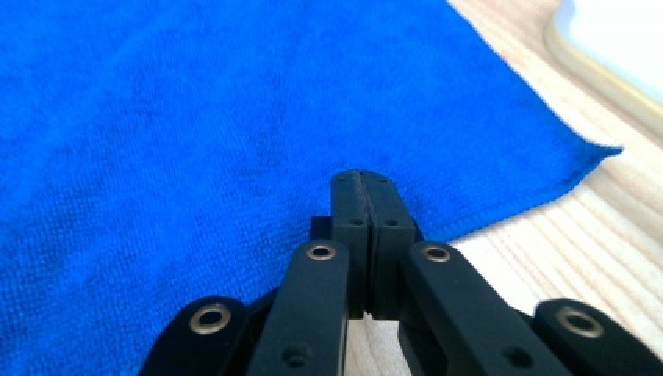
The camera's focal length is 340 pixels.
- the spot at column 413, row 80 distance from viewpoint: 16.5cm
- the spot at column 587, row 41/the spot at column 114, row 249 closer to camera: the spot at column 114, row 249
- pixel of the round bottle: not in this picture
